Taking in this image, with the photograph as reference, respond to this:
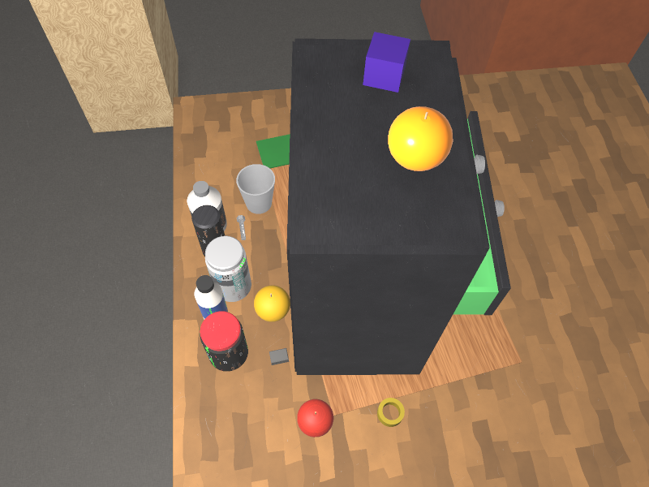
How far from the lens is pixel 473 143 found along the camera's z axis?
36.84 inches

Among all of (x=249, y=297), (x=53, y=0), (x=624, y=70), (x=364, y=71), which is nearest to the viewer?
(x=364, y=71)

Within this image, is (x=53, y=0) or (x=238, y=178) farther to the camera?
(x=53, y=0)

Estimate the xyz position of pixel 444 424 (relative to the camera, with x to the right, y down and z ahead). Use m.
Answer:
(0.217, 0.326, 1.028)

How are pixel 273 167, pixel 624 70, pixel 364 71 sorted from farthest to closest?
pixel 624 70 → pixel 273 167 → pixel 364 71

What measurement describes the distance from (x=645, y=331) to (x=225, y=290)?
827 mm

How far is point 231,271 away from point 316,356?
8.54 inches

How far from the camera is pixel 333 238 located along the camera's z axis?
0.68 m

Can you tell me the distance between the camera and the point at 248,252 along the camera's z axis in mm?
1195

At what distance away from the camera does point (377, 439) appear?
101.2 cm

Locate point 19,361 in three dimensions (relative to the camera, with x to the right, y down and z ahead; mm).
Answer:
(-990, 383, 1853)

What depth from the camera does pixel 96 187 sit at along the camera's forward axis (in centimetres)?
220.3

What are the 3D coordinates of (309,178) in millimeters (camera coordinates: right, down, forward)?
(-19, -82, 719)

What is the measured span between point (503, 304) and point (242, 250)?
53.2 centimetres

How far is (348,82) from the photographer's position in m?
0.80

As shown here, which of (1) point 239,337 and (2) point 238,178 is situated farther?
(2) point 238,178

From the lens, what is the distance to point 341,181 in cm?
71.8

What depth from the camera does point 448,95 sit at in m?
0.80

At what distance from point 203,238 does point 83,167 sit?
137.9 centimetres

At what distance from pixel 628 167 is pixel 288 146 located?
0.79m

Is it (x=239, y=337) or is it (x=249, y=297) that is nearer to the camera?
(x=239, y=337)

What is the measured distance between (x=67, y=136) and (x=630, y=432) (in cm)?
219.5

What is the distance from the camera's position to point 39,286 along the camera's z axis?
1.99 metres
